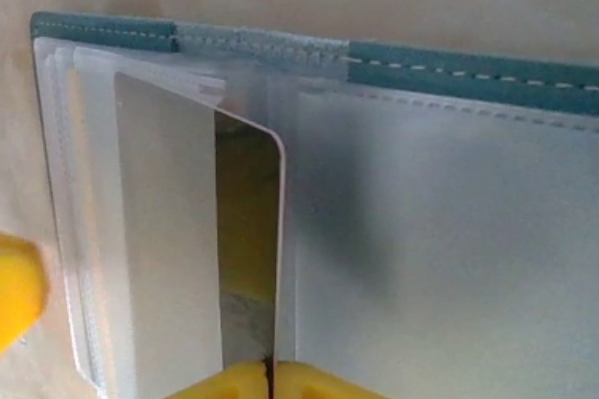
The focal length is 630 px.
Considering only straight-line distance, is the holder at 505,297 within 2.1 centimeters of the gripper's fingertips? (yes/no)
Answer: No.
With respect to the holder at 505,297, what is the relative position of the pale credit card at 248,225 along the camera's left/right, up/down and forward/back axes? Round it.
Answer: Left: 4 centimeters, up: 1 centimeter and forward: 3 centimeters.
